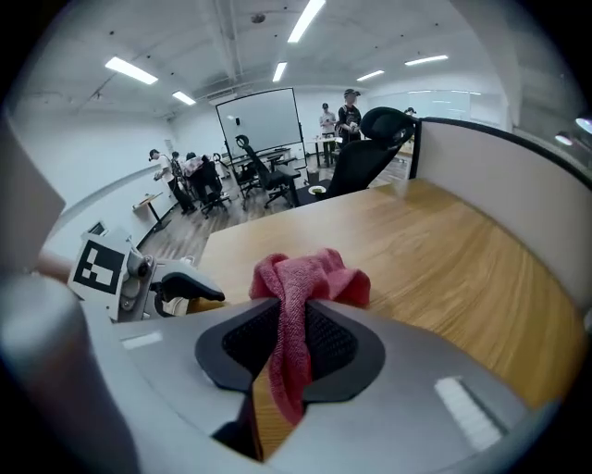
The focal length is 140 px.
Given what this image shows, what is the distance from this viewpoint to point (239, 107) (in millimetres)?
1622

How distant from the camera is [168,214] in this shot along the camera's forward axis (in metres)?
3.361

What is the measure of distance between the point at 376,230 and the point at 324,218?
0.123 metres

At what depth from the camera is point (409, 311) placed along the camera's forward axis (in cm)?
14.0

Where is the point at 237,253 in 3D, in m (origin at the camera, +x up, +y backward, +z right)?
(-0.047, -0.294, -0.129)

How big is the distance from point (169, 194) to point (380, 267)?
5.412 meters

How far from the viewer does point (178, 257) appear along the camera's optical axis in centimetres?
164.9

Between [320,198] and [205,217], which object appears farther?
[205,217]

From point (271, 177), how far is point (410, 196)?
1859mm

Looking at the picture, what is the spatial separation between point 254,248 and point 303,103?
19.267 feet

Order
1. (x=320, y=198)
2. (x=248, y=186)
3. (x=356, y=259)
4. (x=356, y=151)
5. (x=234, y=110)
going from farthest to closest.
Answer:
(x=248, y=186), (x=234, y=110), (x=320, y=198), (x=356, y=151), (x=356, y=259)

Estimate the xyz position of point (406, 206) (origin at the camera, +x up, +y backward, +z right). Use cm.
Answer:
(6.8, -31.6, 29.9)

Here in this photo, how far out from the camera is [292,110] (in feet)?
5.945

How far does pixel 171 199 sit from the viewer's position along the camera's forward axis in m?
3.523

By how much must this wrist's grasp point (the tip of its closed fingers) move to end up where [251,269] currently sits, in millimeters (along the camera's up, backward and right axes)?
(-18, -143, -76)

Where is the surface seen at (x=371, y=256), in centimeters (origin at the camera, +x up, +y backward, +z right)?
(-4.3, -22.3, 13.2)

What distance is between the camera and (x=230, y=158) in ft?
6.678

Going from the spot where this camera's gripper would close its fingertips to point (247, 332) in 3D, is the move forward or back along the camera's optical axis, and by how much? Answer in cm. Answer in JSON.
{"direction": "back", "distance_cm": 3.5}

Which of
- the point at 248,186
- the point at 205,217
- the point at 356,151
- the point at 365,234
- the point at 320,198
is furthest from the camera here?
the point at 248,186

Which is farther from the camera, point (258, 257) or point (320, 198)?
point (320, 198)

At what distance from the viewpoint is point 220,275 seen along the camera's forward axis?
25.0 centimetres

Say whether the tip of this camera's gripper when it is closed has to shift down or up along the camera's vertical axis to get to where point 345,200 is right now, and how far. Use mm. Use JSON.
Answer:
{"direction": "up", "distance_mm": 145}

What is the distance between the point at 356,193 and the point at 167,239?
126.33 inches

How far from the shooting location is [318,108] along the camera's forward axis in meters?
4.114

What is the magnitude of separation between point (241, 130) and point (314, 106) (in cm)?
399.6

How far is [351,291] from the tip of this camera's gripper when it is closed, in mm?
100
